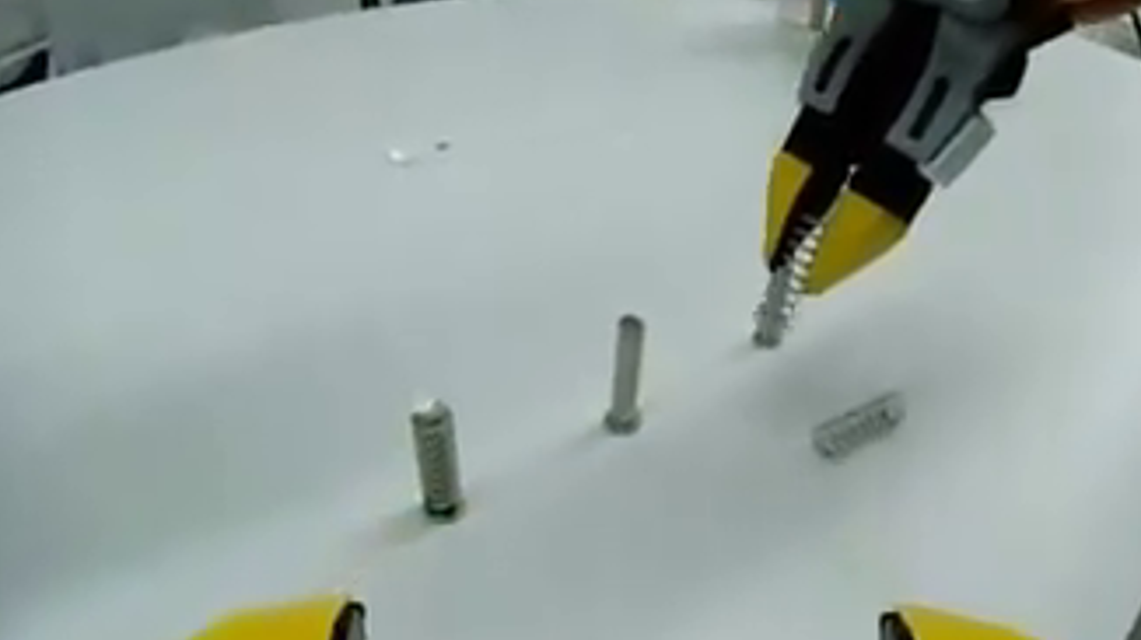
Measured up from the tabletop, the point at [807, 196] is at 4.6 in.
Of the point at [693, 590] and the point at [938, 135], the point at [693, 590] is lower.
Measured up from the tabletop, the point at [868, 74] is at 6.6 in.
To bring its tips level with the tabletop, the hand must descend 5.0 in.
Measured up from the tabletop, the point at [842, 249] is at 4.3 in.
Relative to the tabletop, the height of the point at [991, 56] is 7.5 in.
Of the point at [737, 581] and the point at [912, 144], the point at [912, 144] is higher.
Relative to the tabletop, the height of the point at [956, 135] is 6.3 in.
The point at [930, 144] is 6.1 in above the tabletop.
